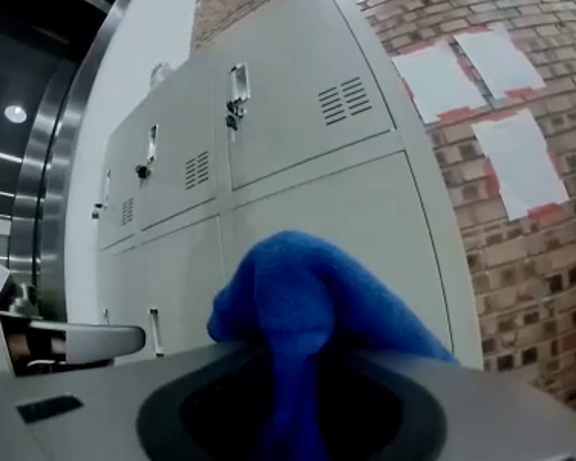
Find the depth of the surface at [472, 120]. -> Around 52.9 centimetres.
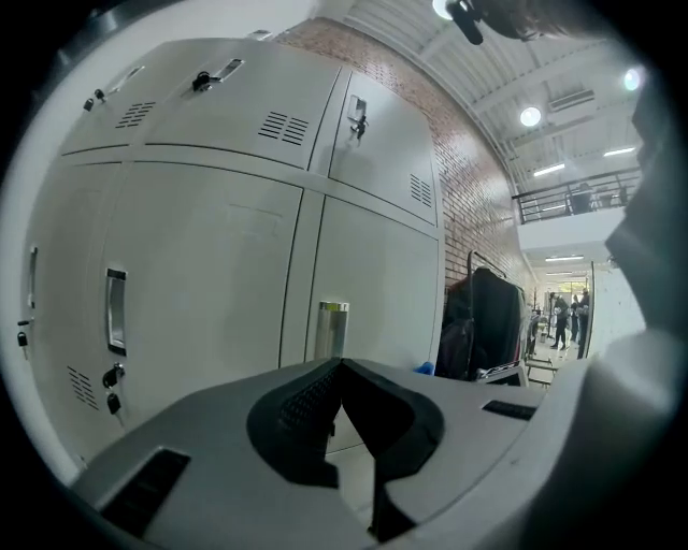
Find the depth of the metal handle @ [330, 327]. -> Around 20.8 centimetres.
